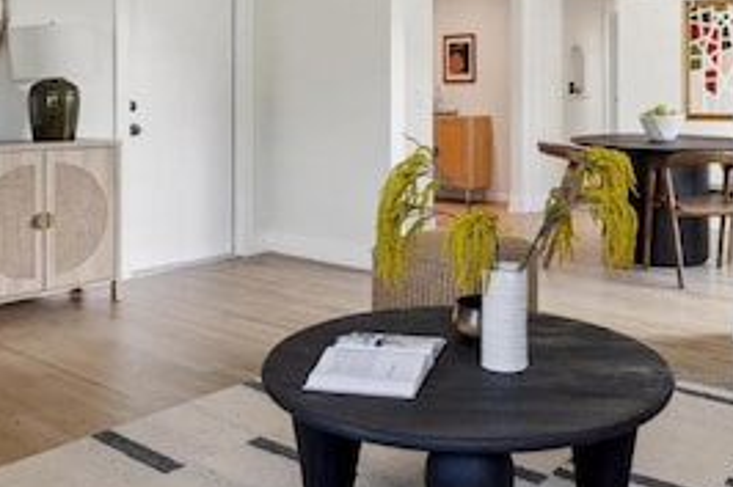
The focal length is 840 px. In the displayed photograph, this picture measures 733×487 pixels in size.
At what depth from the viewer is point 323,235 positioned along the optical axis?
17.9ft

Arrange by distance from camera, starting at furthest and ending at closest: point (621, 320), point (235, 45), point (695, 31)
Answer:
point (695, 31) → point (235, 45) → point (621, 320)

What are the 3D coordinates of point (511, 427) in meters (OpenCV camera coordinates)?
(0.29, 0.35, 1.71)

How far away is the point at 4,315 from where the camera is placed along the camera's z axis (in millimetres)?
4370

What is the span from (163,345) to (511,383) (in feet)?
7.26

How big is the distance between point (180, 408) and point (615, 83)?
234 inches

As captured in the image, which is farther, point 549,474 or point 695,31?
point 695,31

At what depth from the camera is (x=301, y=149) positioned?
5509 millimetres

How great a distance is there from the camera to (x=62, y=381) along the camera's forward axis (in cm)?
339

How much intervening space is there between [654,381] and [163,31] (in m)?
4.01

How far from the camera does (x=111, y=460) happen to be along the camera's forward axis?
105 inches

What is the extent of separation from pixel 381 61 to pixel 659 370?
3.36 metres

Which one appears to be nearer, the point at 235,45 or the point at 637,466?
the point at 637,466

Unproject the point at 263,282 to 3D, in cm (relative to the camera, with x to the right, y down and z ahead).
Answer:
(-57, 19, 496)

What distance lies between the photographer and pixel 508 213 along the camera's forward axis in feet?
25.3

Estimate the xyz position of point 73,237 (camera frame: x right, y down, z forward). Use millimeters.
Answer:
(-1439, -56, 4373)

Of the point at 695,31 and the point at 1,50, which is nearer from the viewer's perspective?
the point at 1,50

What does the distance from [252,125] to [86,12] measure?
1.35m

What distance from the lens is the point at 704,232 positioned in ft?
17.3

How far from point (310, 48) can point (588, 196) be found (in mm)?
3729

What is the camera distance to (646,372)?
1.99 metres

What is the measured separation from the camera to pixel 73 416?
3042 mm

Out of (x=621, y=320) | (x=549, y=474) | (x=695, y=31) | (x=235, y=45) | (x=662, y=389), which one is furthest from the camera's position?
(x=695, y=31)
